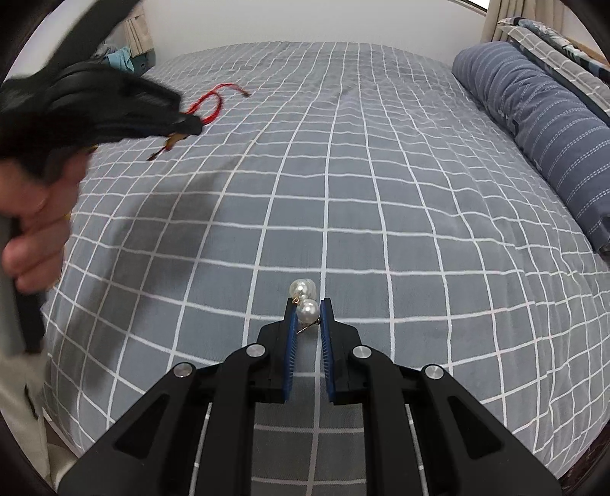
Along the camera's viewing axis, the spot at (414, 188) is 0.228 metres out.
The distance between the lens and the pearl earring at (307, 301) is 0.118 metres.
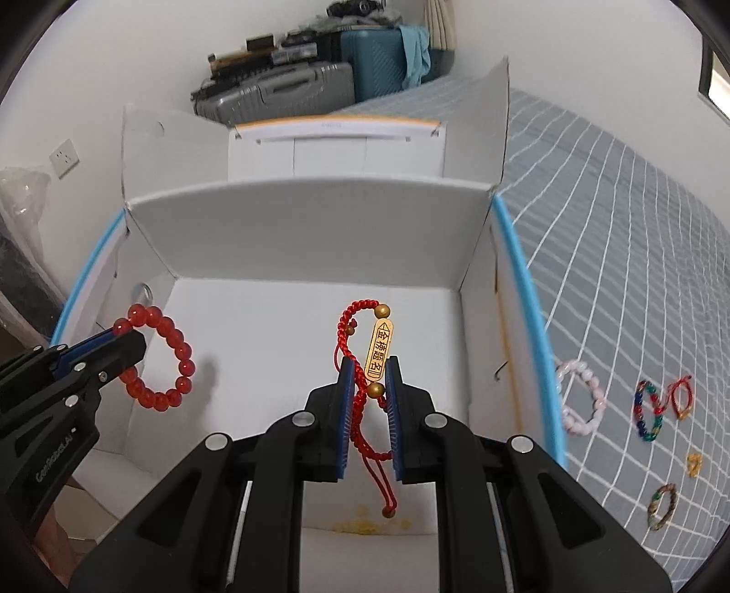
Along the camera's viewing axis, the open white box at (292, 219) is 0.208 metres out.
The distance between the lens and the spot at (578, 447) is 0.169 metres.
